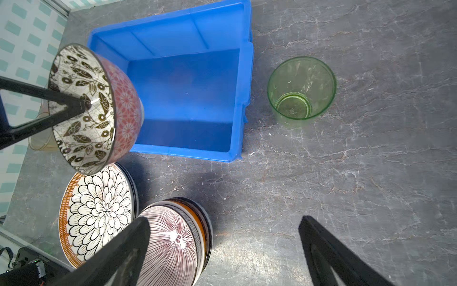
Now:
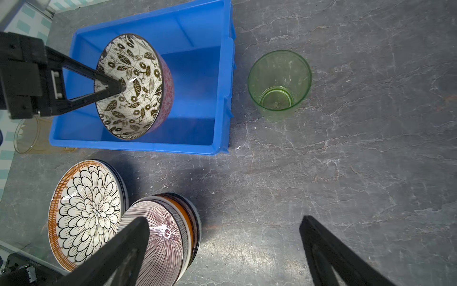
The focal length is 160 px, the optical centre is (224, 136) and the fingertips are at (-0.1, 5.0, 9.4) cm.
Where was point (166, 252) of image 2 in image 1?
[177, 258]
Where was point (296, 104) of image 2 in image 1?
[320, 113]
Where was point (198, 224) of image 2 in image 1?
[210, 231]
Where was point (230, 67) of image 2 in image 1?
[250, 72]
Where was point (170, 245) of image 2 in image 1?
[181, 251]
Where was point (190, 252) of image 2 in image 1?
[203, 260]
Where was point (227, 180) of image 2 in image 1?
[239, 186]
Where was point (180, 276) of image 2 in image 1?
[194, 283]
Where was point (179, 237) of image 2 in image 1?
[192, 244]
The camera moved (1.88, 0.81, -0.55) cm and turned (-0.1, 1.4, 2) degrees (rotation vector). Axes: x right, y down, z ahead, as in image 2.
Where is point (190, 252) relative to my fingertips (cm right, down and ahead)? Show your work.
Match in image 1: (203, 260)
Lens distortion: small
With the camera's turn undone = (203, 260) rotated by (0.1, -1.4, -2) degrees = (203, 261)
Parallax in x = 203 - 190 = 13 px
Pixels from centre = 203 - 224 = -21 px
Depth = (focal length * move right - pixels from centre * move ahead) / parallax = (160 * 1.88 - (-21) * (-0.55)) / 13 = (300.8 - 11.55) / 13 = 289.25 / 13 = 22.2 cm
Right of the camera ≈ -4.7 cm
Down from the camera ≈ 15.1 cm
From the fingertips = (right, down, depth) - fingertips = (-4.7, 15.1, 22.2) - (-0.1, 5.0, 9.4) = (-4.6, 10.1, 12.8) cm
Is that point where the fingertips would close? no
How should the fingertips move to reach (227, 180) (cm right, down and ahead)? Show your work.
Match in image 1: (239, 186)
Lens distortion: small
With the camera's turn undone = (239, 186) rotated by (0.1, -1.4, -2) degrees = (237, 185)
Parallax in x = 237 - 227 = 10 px
Pixels from centre = 237 - 224 = 13 px
Depth = (focal length * move right - pixels from centre * move ahead) / parallax = (160 * 1.88 - 13 * (-0.55)) / 10 = (300.8 - (-7.15)) / 10 = 307.95 / 10 = 30.8 cm
Right of the camera ≈ 0.5 cm
Down from the camera ≈ 7.8 cm
From the fingertips = (right, down, depth) - fingertips = (0.5, 7.8, 30.8) - (-0.1, 5.0, 9.4) = (0.6, 2.8, 21.4) cm
Is that point where the fingertips would close? no
